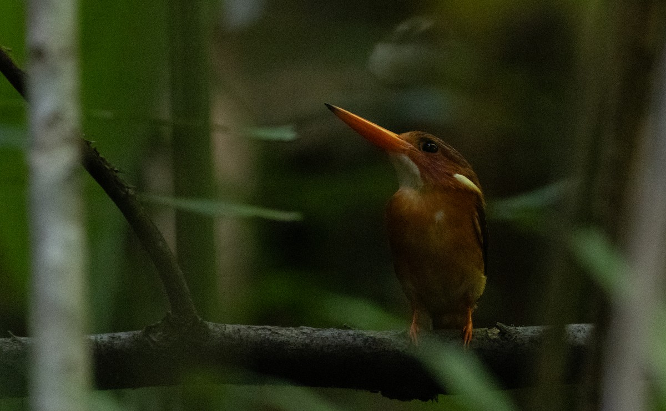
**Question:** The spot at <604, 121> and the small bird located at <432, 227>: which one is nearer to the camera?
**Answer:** spot at <604, 121>

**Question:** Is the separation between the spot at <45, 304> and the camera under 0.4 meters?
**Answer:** Yes.

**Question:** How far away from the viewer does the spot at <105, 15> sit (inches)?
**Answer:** 13.6

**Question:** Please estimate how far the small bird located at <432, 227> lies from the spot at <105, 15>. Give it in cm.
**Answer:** 16.7

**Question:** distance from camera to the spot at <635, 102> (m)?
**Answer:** 0.239

